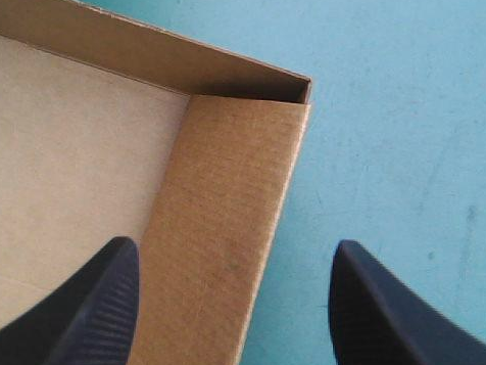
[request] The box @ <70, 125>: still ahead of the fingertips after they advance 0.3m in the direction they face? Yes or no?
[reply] No.
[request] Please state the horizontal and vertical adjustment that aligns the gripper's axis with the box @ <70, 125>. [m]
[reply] 0.098 left, 0.026 down
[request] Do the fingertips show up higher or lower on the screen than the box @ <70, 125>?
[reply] Lower.
